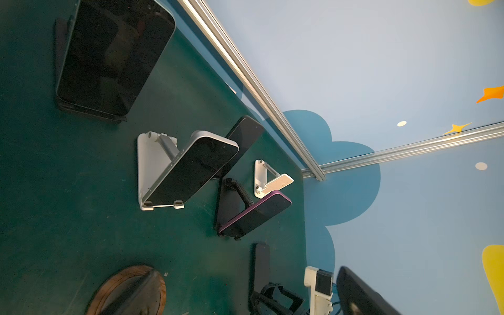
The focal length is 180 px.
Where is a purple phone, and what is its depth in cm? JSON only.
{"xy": [275, 201], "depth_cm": 32.1}
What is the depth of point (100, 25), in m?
0.158
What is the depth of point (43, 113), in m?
0.199
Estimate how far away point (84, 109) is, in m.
0.218
